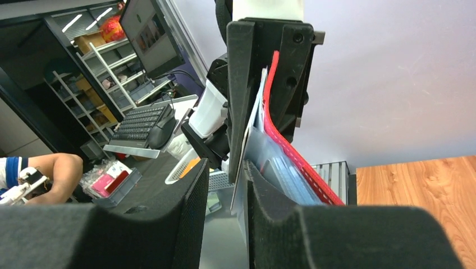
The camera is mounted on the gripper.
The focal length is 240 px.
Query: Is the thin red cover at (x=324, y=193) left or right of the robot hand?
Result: Pretty sure it's right.
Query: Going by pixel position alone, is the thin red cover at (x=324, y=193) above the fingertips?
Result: No.
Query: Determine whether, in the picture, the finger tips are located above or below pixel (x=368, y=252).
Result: The finger tips appear above pixel (x=368, y=252) in the picture.
